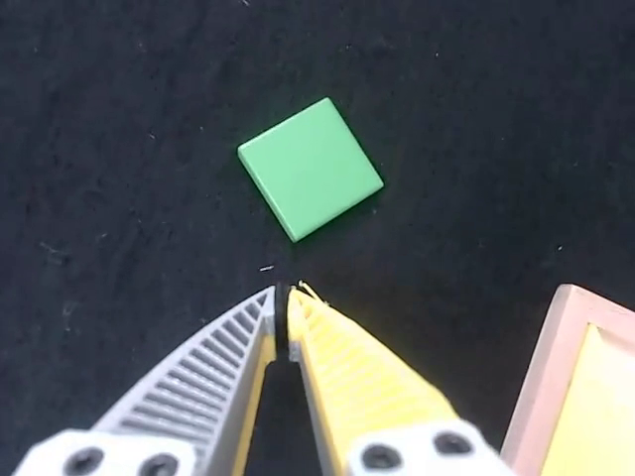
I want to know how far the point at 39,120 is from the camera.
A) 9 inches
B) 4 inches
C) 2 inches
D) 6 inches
D
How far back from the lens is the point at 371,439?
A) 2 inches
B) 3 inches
B
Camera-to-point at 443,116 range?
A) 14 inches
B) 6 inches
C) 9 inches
B
